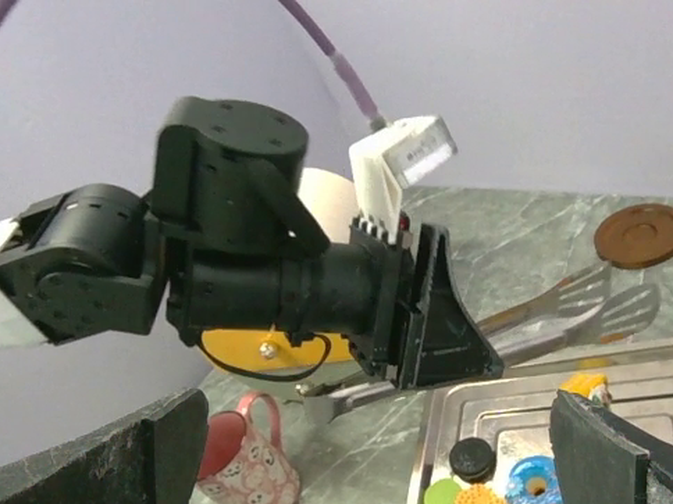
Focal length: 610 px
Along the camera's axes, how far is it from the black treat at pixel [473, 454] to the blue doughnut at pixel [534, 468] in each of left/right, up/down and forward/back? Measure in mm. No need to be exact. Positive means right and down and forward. [+50, +1, -60]
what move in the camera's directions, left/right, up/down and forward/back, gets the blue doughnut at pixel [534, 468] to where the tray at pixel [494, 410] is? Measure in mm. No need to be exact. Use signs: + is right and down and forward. [-21, -41, +106]
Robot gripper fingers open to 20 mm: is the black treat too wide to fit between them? Yes
